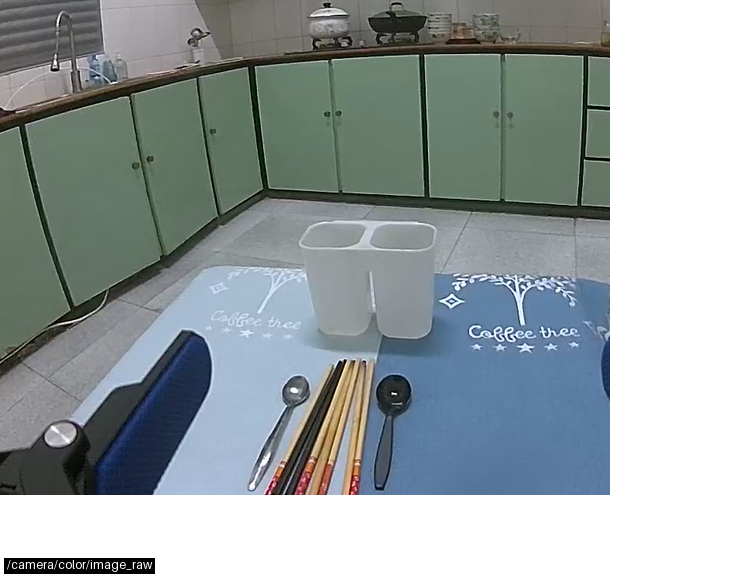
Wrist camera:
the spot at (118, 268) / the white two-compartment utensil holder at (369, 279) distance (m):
1.52
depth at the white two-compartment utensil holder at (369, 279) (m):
0.54
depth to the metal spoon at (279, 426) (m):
0.45
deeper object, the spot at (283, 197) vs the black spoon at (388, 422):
spot at (283, 197)
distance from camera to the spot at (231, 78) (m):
2.30
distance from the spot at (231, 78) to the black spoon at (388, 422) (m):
2.17
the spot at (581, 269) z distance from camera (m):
1.52
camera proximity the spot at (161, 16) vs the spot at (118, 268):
spot at (118, 268)
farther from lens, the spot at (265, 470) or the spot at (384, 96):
spot at (384, 96)
